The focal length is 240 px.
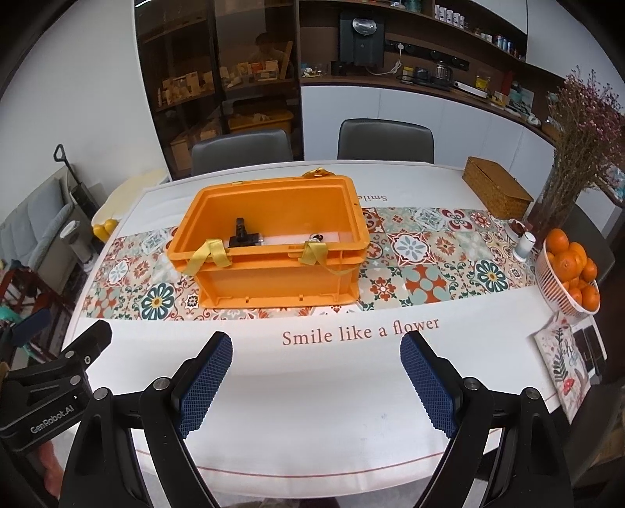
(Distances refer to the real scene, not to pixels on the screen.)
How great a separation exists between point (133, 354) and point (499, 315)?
28.93 inches

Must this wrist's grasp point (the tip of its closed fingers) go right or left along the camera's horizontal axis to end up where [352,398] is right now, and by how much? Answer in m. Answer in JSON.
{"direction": "right", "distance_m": 0.052}

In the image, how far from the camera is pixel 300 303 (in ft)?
1.327

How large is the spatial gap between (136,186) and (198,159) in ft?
3.418

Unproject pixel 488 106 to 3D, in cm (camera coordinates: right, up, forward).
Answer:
(114.0, 107.9, 100.1)

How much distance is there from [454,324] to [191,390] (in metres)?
0.434

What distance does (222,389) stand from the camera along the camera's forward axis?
322 mm

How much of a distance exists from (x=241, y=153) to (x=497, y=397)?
902 millimetres

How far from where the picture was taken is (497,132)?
1.068 meters

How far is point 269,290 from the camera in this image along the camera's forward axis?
1.295 ft

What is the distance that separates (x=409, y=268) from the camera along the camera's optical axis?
46.9cm

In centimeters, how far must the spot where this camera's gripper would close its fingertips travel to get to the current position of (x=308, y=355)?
25.3

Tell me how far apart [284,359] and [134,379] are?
0.296m

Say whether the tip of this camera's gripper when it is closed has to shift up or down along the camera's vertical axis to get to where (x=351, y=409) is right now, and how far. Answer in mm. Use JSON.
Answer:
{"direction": "down", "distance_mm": 166}

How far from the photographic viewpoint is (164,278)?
0.464m

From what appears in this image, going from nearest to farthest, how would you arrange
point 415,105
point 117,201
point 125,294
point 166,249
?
point 125,294 < point 166,249 < point 415,105 < point 117,201

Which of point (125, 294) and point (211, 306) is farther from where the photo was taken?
point (125, 294)

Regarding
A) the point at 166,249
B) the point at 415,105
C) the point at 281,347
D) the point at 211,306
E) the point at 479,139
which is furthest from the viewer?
the point at 479,139

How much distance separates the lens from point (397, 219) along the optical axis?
57.0cm

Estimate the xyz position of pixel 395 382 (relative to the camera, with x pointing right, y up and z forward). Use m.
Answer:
(0.121, -0.173, 0.327)

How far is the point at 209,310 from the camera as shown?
1.360ft

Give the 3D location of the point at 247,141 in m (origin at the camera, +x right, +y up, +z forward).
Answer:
(-0.244, 0.453, 0.743)

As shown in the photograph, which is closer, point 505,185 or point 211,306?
point 211,306

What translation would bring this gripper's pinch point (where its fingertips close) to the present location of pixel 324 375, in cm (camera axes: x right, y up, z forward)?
(1.2, -12.4, 21.1)

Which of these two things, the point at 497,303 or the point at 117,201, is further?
the point at 117,201

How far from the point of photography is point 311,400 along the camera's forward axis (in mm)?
316

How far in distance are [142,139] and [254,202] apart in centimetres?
161.4
